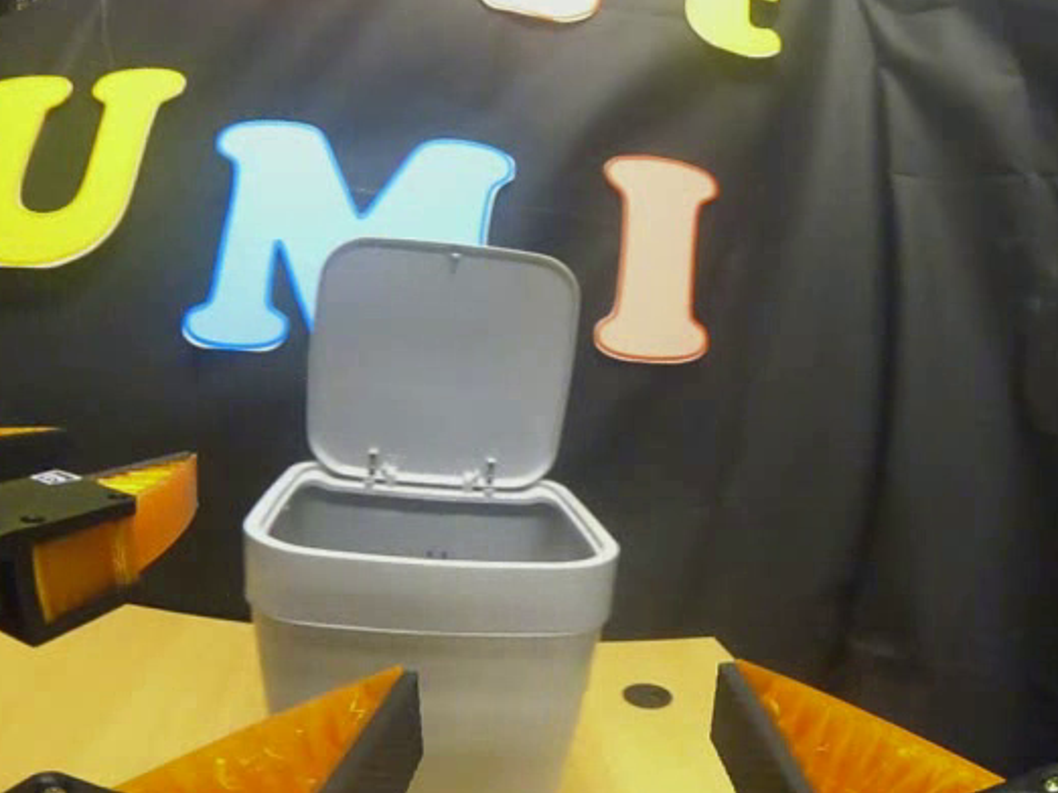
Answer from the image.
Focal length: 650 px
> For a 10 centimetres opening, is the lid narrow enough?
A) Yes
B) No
B
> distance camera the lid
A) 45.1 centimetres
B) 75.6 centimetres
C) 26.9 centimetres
A
